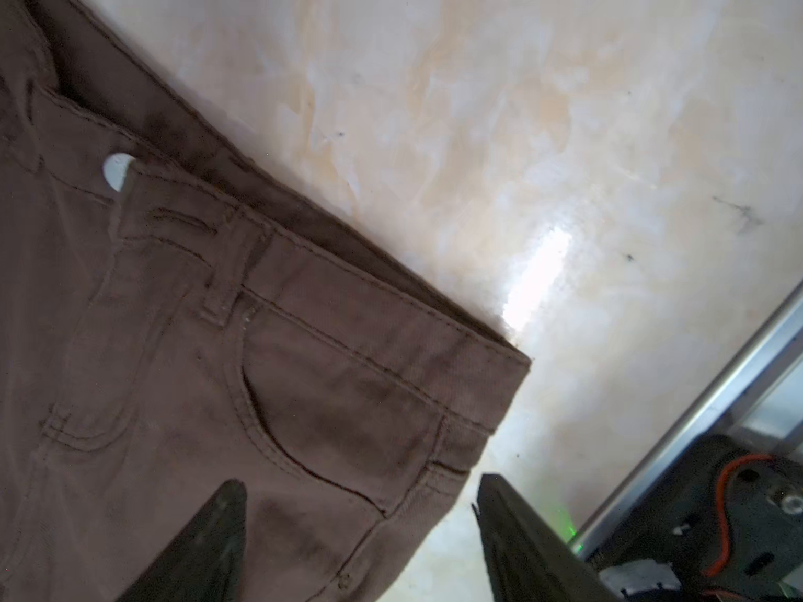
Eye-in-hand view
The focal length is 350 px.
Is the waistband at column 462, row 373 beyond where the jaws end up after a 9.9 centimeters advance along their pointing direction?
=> No.
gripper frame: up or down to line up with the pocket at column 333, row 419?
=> In the gripper's own frame, the vertical direction toward the pocket at column 333, row 419 is down.
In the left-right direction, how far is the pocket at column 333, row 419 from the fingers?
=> About 1.4 centimeters to the left, I think.
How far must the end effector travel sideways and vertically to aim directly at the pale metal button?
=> Correction is 11.1 centimeters to the left and 7.2 centimeters up.
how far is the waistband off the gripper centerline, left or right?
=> Around 4.6 centimeters to the right.
